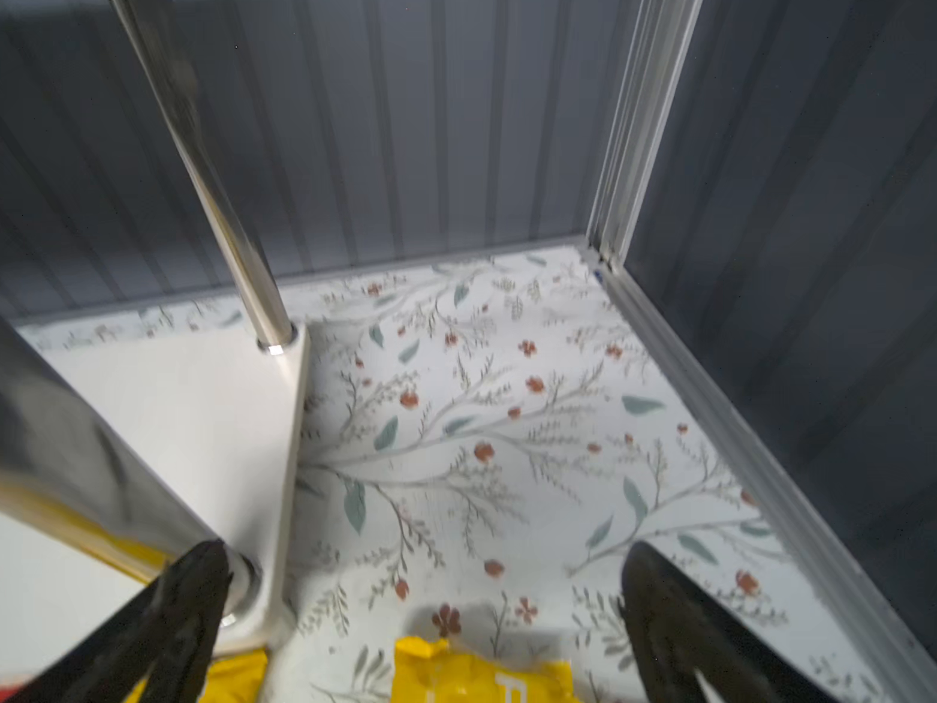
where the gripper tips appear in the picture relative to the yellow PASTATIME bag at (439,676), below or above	above
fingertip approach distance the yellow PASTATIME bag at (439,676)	4 centimetres
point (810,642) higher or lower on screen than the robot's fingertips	lower
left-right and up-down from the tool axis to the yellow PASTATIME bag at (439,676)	right 1 centimetre and down 14 centimetres
